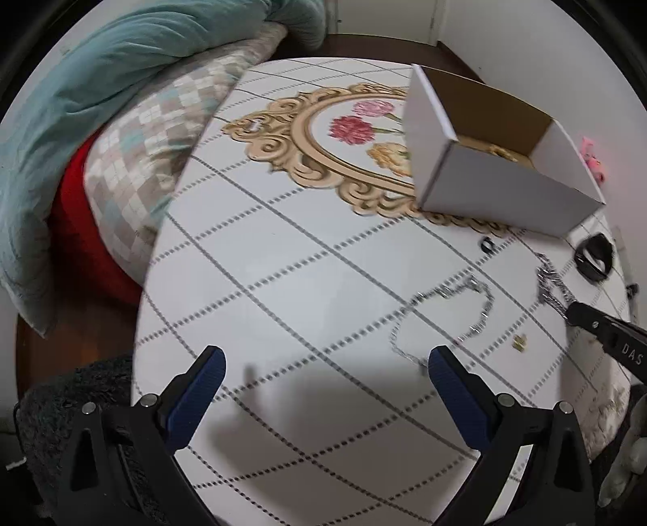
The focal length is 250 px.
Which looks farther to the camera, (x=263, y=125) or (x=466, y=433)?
(x=263, y=125)

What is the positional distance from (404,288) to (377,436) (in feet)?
0.312

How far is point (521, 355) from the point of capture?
134 mm

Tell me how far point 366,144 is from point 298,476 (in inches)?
10.19

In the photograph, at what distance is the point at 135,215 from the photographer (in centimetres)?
19.1

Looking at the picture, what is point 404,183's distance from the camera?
182 millimetres

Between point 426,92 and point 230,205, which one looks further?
point 230,205

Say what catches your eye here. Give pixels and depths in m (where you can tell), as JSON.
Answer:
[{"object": "dark fuzzy fabric", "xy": [61, 405]}, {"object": "teal quilt", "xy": [81, 101]}, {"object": "checked pillow", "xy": [154, 150], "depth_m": 0.197}]

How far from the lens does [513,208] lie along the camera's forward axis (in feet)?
0.482

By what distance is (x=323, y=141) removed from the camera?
7.84 inches

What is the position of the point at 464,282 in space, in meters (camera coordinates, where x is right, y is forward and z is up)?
(0.096, 0.154, -0.005)

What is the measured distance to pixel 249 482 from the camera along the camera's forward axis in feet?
0.367

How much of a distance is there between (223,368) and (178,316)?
0.235ft

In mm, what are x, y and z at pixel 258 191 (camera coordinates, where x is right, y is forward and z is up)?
(-53, 181, 65)

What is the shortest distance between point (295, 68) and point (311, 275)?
0.311 meters

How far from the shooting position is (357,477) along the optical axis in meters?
0.114

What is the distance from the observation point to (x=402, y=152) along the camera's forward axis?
19.4cm

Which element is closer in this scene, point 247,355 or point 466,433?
point 466,433
